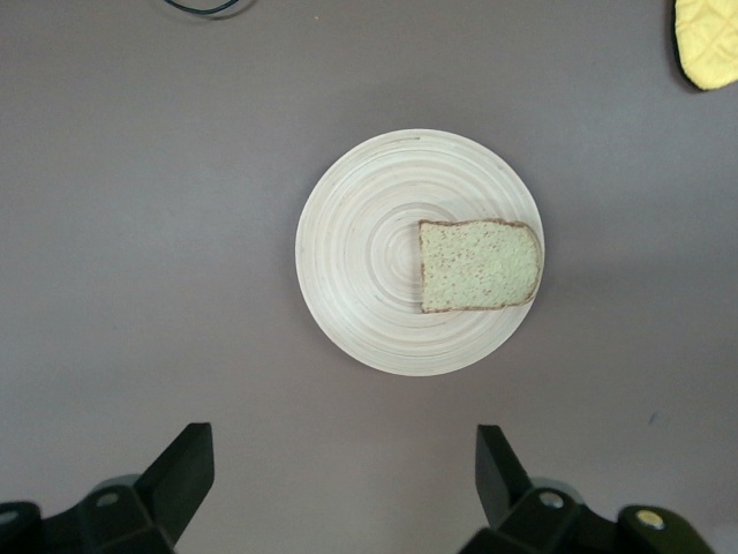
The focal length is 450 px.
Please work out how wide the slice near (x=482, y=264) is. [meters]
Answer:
About 0.143 meters, judging by the image.
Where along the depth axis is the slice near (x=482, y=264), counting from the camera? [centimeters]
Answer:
Somewhere near 54.2 centimeters.
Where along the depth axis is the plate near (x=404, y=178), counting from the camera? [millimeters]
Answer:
About 550 millimeters.
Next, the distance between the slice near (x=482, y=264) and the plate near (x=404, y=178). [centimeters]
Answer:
The distance is about 14.3 centimeters.
